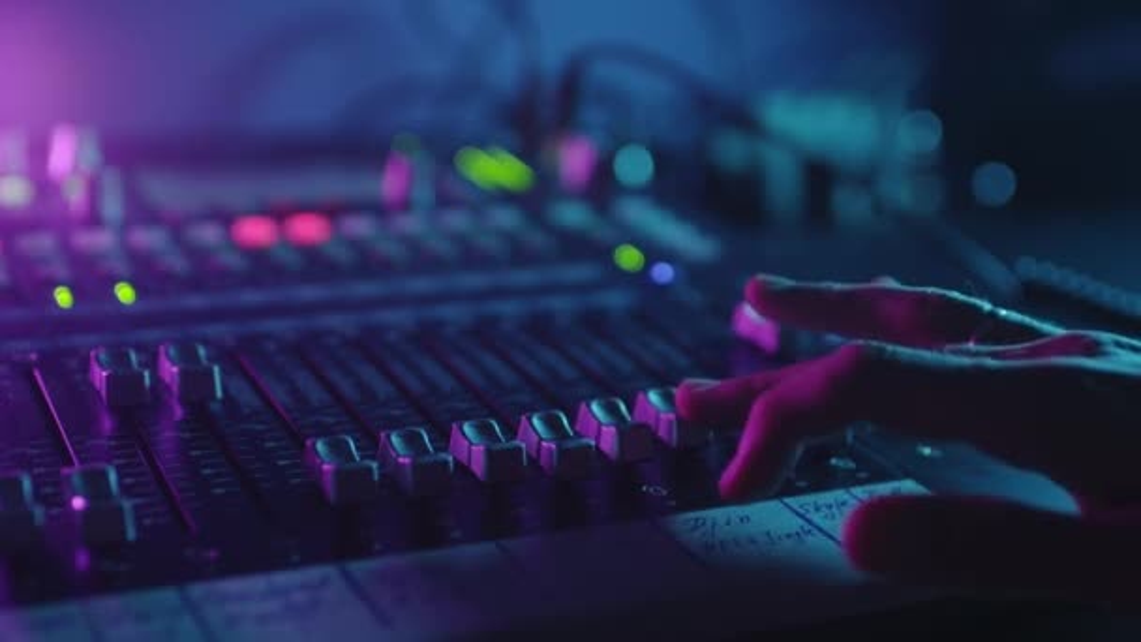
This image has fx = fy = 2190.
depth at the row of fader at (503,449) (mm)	575
